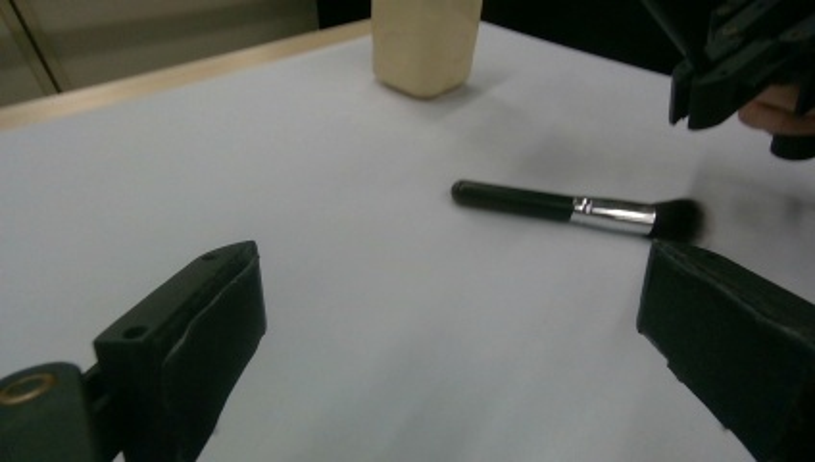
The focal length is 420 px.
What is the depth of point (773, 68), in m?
0.170
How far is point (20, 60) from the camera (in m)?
1.102
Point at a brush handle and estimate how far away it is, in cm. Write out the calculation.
Location: (535, 205)
Edges: (452, 191), (571, 210)
Apparent size = √((571 − 452)² + (210 − 191)²) = 121 px
Actual size ≈ 7.8 cm
Distance from the camera = focal length × actual size ÷ apparent size = 420 × 7.8 ÷ 121 = 27.1 cm
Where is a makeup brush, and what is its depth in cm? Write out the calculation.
Location: (669, 220)
Edges: (457, 201), (702, 222)
Apparent size = √((702 − 457)² + (222 − 201)²) = 246 px
Actual size ≈ 15.1 cm
Distance from the camera = focal length × actual size ÷ apparent size = 420 × 15.1 ÷ 246 = 25.8 cm
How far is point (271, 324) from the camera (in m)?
0.203
